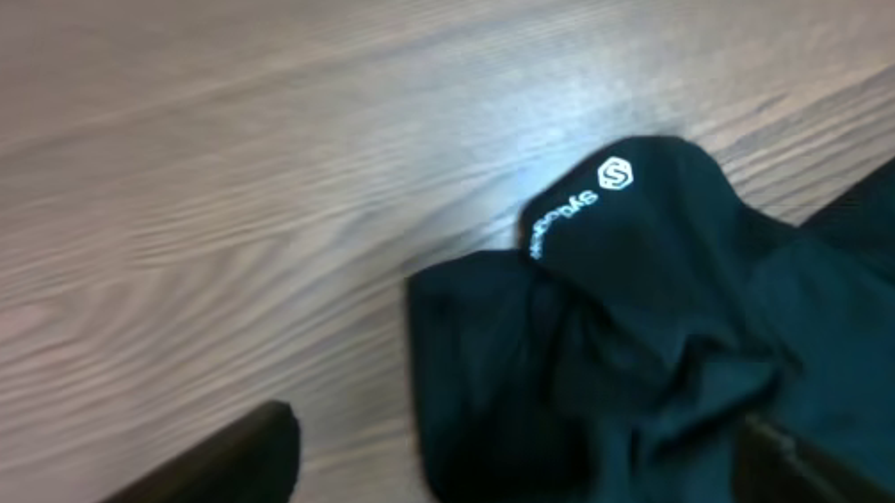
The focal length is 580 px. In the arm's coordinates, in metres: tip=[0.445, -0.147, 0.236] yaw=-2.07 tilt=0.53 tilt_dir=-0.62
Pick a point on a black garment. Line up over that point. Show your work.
Black garment: at (879, 324)
Spot straight below the gripper: (486, 316)
Offset right in the picture ≈ 0.219 m
Offset up in the picture ≈ -0.003 m
Picture right, in the arm's axes = (cos(yaw), sin(yaw)) = (cos(-2.07), sin(-2.07)) = (-0.479, -0.878)
Picture up, in the arm's axes = (-sin(yaw), cos(yaw)) = (0.878, -0.479)
Move = offset right * picture right + offset up * picture up = 0.219 * (-0.479, -0.878) + (-0.003) * (0.878, -0.479) = (-0.108, -0.191) m
Target = tip + move = (0.445, -0.147) + (-0.108, -0.191) = (0.337, -0.338) m
Distance to move = sqrt((-0.108)^2 + (-0.191)^2) = 0.219 m
Already lined up (within 0.02 m)? 0.219 >= 0.02, so no
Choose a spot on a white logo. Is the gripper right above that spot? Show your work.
White logo: at (614, 173)
Spot straight below the gripper: (486, 316)
Offset right in the picture ≈ 0.066 m
Offset up in the picture ≈ 0.077 m
Picture right, in the arm's axes = (cos(yaw), sin(yaw)) = (cos(-2.07), sin(-2.07)) = (-0.479, -0.878)
Picture up, in the arm's axes = (-sin(yaw), cos(yaw)) = (0.878, -0.479)
Move = offset right * picture right + offset up * picture up = 0.066 * (-0.479, -0.878) + 0.077 * (0.878, -0.479) = (0.036, -0.095) m
Target = tip + move = (0.445, -0.147) + (0.036, -0.095) = (0.481, -0.242) m
Distance to move = sqrt(0.036^2 + (-0.095)^2) = 0.102 m
Lined up (within 0.02 m)? 0.102 >= 0.02, so no
